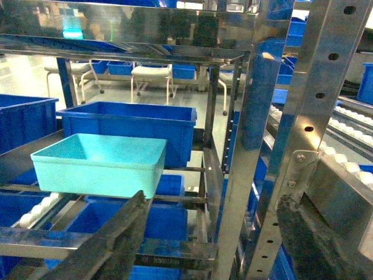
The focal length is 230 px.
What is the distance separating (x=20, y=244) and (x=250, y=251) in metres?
0.444

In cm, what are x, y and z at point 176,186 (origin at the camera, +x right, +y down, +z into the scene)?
(-7.5, 22.1, 125.5)

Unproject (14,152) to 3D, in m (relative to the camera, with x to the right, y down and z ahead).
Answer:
(-0.567, 0.024, 0.754)

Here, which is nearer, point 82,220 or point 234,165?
point 234,165

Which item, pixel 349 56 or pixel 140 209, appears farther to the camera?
pixel 349 56

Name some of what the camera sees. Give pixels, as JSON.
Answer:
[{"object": "turquoise bin", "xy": [99, 163]}]

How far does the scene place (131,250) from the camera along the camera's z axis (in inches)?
3.09

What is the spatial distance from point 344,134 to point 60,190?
82.6 cm

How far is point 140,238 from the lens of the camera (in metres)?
0.086

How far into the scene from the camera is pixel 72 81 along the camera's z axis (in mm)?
1045

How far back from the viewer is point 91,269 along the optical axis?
0.061 meters

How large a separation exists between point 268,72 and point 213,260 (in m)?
0.347

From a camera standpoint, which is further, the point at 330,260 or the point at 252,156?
the point at 252,156

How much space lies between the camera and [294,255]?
0.269 feet

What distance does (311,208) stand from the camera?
36.3 centimetres

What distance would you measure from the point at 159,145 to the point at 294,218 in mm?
720

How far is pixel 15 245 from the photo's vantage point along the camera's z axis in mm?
443

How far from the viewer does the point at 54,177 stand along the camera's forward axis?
595mm
